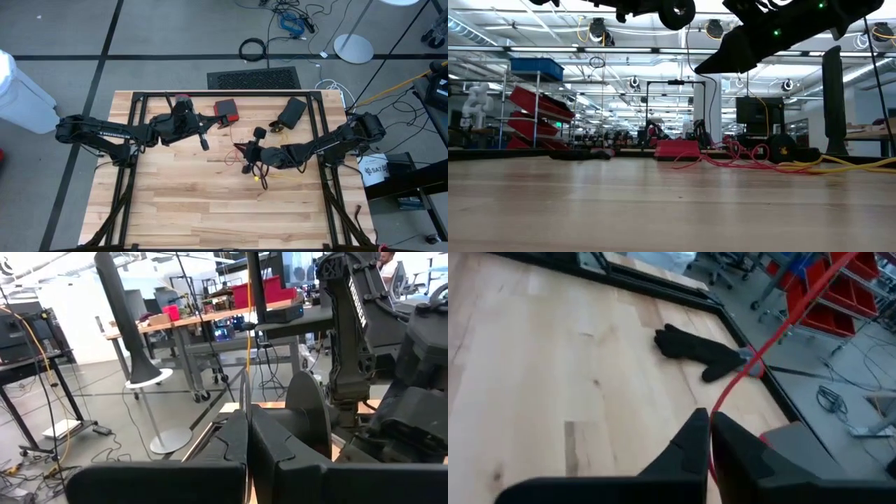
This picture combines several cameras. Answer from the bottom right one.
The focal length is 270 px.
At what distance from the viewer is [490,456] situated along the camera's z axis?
0.226 metres

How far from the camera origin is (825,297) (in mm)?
2634

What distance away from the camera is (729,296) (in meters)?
3.324

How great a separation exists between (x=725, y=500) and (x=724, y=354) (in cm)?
42.3

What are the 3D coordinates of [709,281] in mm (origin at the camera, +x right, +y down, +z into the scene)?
(478, -1232, 3334)

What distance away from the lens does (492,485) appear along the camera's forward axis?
8.34 inches

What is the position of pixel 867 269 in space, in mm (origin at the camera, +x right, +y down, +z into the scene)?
(1954, -1082, 2508)

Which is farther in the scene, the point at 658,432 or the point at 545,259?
the point at 545,259

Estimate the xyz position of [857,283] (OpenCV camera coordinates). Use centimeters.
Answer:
(197.7, -100.4, 268.1)

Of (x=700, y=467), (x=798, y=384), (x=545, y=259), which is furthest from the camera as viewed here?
(x=798, y=384)

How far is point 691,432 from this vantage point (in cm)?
8.2

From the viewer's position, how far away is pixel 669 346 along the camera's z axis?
1.418 ft

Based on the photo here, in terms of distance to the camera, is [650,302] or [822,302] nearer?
[650,302]

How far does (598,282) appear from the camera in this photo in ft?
1.690

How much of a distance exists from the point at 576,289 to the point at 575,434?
29.6 centimetres

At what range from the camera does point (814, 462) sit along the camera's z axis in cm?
30.8

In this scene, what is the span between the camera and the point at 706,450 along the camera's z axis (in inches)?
2.76

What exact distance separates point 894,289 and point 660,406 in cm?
396.6

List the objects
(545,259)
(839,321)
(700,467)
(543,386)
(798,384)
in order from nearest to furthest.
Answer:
(700,467) → (543,386) → (545,259) → (798,384) → (839,321)

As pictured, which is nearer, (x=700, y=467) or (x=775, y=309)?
(x=700, y=467)

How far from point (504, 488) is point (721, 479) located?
0.204m

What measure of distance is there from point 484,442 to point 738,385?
0.365 metres

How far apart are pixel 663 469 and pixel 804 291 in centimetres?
320.3
